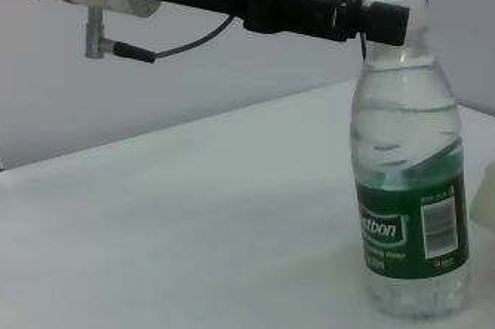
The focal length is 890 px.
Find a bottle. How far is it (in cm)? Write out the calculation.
Location: (406, 122)
Edges: (353, 158), (461, 150)
Span in pixels = √((461 - 353)² + (158 - 150)²) = 108 px
Real span ≈ 5.7 cm
Depth = focal length · real span / span in pixels = 890 · 5.7 / 108 = 47.0 cm
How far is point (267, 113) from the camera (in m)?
0.92
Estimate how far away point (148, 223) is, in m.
0.70
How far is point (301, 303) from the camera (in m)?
0.54
